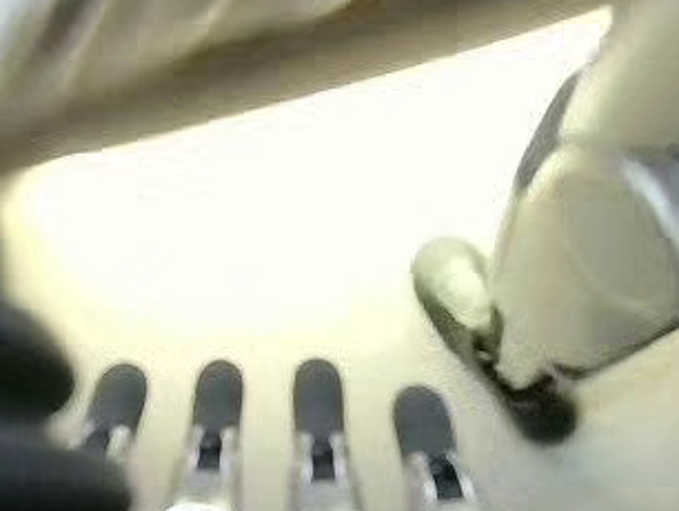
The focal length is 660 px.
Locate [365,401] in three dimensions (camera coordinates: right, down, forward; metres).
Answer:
(0.023, 0.127, 0.584)

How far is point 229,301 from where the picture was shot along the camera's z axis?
61.1cm

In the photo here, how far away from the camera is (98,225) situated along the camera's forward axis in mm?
632

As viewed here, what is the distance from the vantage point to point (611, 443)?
22.03 inches

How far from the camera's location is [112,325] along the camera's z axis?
617 mm

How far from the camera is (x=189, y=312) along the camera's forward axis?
2.008 ft

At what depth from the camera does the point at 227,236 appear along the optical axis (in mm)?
620

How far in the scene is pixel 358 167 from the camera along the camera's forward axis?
0.619m

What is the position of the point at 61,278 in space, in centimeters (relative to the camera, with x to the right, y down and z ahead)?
(-27.6, 2.1, 62.9)

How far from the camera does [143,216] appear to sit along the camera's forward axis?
2.063ft

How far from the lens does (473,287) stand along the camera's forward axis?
1.902 feet

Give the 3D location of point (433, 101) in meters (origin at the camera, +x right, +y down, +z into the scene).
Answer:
(0.081, -0.135, 0.623)
